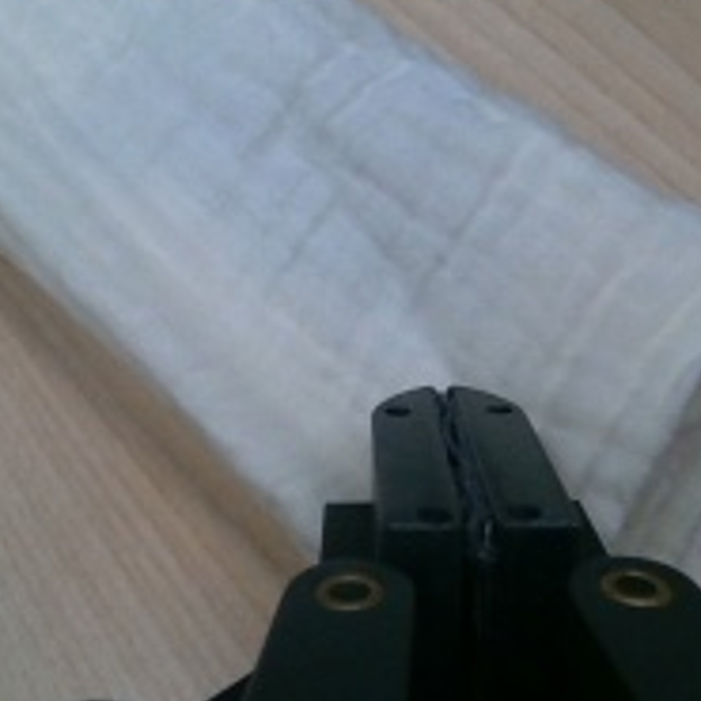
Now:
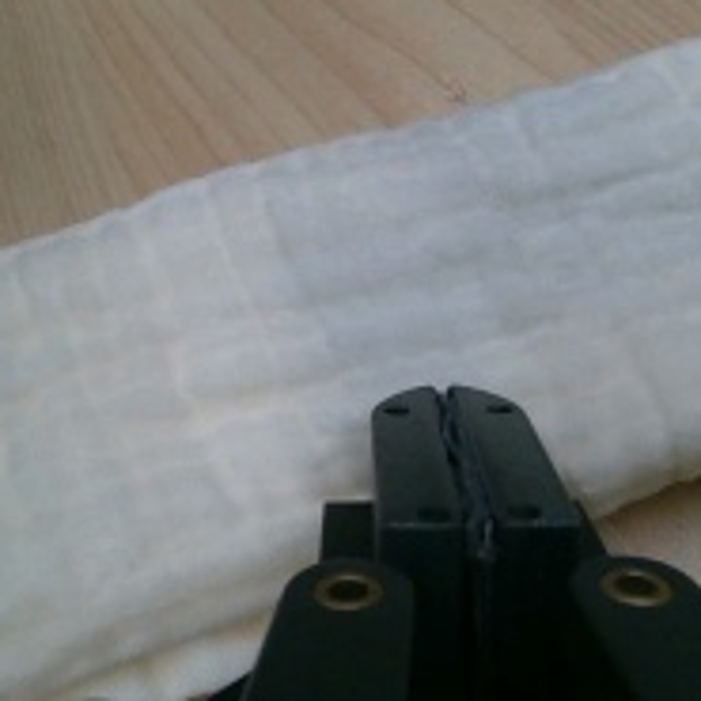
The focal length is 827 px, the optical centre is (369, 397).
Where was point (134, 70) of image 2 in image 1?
out of view
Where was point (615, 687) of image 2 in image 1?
on the gripper
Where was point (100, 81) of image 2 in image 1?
out of view
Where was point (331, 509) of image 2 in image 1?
on the gripper
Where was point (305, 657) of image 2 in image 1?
on the gripper
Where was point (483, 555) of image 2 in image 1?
on the gripper
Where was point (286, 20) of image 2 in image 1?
out of view
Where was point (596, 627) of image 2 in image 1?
on the gripper
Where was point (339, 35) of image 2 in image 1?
out of view
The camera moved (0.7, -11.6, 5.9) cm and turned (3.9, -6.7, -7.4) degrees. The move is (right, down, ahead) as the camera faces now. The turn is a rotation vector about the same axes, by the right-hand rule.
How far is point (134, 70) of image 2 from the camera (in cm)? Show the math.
Match in image 1: out of view, so can't triangulate
Depth by eye ≈ 16.3 cm
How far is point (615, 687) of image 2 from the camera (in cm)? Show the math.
Match in image 1: it moves with the camera, so can't triangulate
Depth by eye ≈ 6.0 cm
